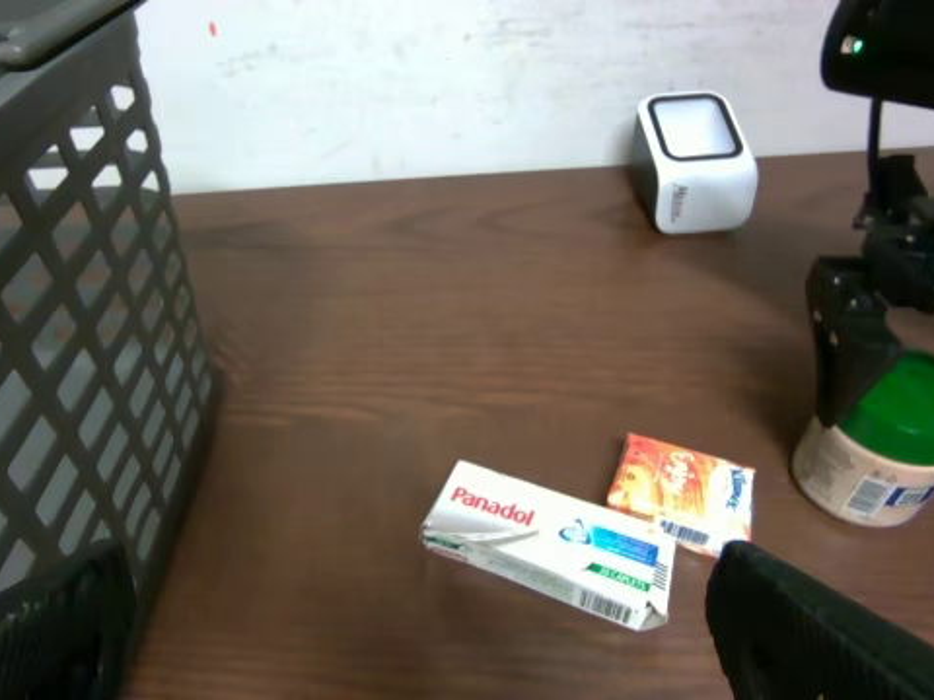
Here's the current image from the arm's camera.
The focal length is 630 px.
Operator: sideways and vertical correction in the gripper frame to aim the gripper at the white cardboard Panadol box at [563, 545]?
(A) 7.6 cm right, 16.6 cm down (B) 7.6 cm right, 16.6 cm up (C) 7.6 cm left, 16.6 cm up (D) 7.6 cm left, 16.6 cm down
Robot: A
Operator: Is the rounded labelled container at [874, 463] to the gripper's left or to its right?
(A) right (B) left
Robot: A
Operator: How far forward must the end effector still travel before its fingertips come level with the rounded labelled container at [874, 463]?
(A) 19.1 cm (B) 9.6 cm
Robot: A
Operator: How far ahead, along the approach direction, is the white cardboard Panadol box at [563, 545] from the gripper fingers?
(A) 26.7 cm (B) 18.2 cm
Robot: B
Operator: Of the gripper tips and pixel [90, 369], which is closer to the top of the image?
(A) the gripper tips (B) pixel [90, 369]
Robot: B
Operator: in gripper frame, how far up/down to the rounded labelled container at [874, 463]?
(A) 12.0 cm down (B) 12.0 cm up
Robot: A
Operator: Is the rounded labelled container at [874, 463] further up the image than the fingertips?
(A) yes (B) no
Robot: A
